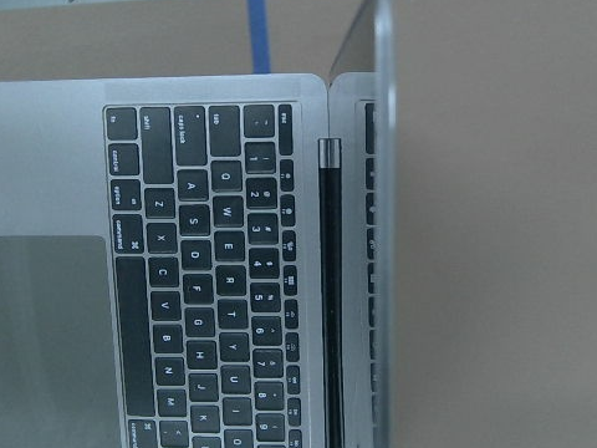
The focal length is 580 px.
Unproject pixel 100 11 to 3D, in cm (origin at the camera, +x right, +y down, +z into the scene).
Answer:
(-10.9, -11.7, 32.2)

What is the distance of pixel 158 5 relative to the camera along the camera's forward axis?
32.2cm

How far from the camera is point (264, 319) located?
1.073 feet

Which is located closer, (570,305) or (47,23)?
(47,23)

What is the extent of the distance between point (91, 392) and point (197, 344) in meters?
0.069

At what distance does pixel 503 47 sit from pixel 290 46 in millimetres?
126

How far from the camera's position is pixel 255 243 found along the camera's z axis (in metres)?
0.320

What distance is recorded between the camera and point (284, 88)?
0.319 m

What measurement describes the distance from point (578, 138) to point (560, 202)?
1.58 inches

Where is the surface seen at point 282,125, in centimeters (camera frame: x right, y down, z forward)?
(-0.8, -5.5, 31.8)

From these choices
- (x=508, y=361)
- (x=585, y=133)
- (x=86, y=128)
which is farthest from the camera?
(x=508, y=361)

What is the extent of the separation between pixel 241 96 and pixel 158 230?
87 mm

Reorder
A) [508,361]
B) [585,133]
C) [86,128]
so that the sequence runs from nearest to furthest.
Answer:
[86,128]
[585,133]
[508,361]

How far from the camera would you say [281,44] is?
32.7cm

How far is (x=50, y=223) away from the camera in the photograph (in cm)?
32.6

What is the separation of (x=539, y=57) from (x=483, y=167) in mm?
72

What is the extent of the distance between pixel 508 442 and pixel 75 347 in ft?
0.909

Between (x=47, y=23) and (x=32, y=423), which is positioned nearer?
(x=47, y=23)

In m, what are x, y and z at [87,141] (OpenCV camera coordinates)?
(-0.115, -0.045, 0.321)

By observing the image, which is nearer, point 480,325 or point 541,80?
point 541,80

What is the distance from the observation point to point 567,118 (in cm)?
34.0

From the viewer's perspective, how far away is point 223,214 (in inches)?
12.54

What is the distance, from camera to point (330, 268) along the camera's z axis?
0.974 ft
